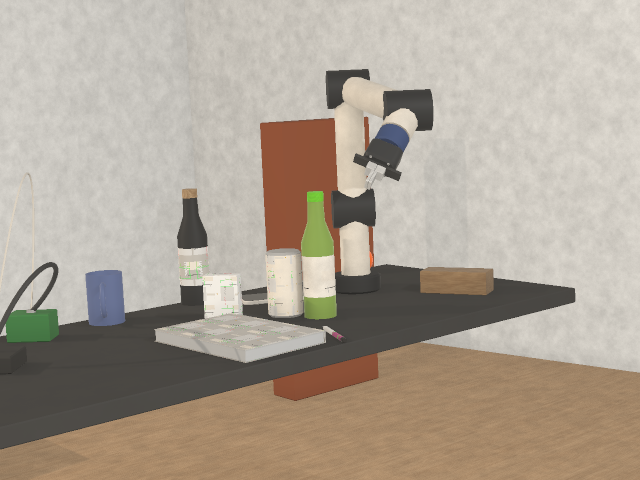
- farther from camera: the can seen at [284, 283] than the surface at [592, 378]?
- No
- Check whether the distance from the camera to the surface at [197, 235] exceeds 1 m.
- Yes
- Please identify which of the bottle seen at [192, 251] and the surface at [261, 266] is nearest the camera.
- The bottle seen at [192, 251]
- Which is more close to camera, the surface at [202, 47] or the surface at [235, 334]?
- The surface at [235, 334]
